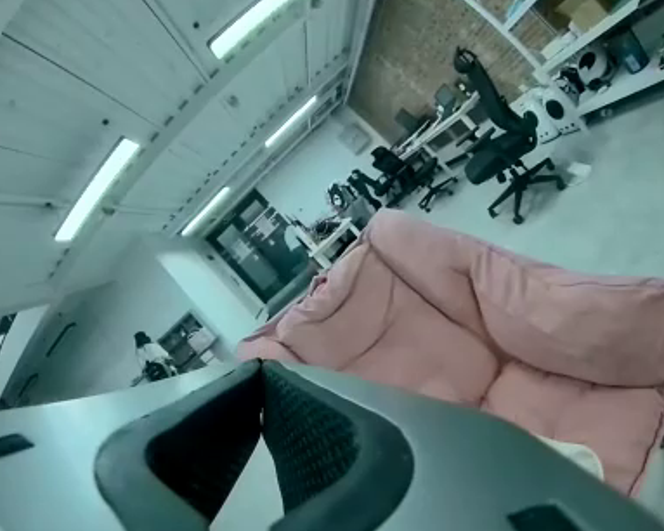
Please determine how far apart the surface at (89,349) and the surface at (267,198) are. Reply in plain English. Measured point to point, the surface at (89,349) and the surface at (267,198) are 4.47 m apart.
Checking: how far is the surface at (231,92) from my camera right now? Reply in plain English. From where the picture was taken, the surface at (231,92) is about 2.71 m away.
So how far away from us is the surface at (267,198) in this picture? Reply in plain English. The camera sees the surface at (267,198) at a depth of 4.83 m.
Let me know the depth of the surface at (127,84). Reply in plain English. The surface at (127,84) appears at a camera distance of 1.40 m.
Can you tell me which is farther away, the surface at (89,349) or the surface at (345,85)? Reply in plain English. Looking at the surface at (89,349) and the surface at (345,85), the one further back is the surface at (345,85).
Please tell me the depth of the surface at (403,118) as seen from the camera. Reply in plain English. In this image, the depth of the surface at (403,118) is roughly 4.01 m.
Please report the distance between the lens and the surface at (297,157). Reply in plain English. The surface at (297,157) is at a depth of 4.89 m.
